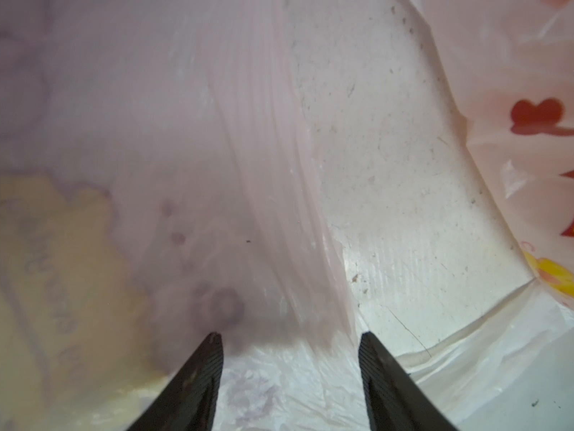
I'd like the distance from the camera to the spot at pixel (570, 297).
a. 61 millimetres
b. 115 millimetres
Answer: b
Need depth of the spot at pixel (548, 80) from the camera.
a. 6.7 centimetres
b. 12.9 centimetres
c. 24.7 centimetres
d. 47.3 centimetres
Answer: a
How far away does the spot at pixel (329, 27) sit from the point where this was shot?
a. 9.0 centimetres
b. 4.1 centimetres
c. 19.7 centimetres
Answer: a
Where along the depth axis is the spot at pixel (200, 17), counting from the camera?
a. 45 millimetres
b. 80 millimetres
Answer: b
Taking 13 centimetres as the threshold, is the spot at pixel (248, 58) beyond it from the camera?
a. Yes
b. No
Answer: b
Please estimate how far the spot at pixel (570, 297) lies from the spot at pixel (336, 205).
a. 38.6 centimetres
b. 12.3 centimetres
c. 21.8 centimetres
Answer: b
